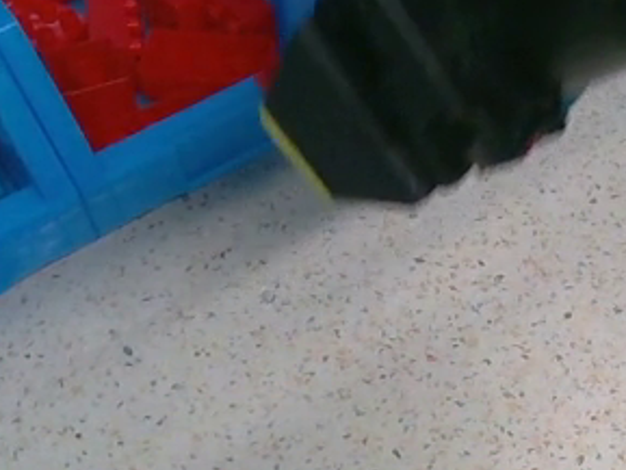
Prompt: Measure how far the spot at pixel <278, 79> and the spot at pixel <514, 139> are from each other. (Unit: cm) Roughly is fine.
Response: 7

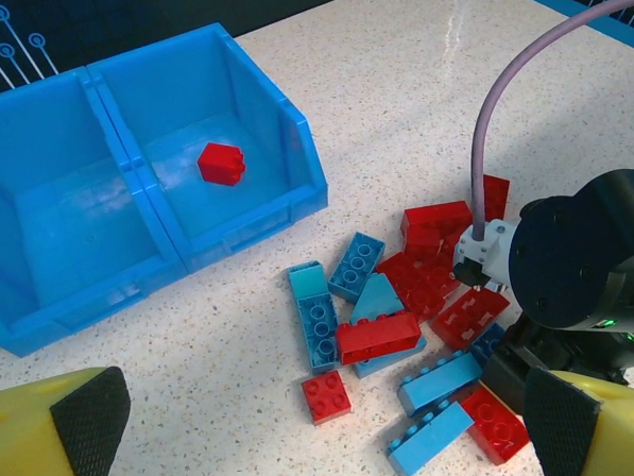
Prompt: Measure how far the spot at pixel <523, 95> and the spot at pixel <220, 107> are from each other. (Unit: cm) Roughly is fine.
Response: 41

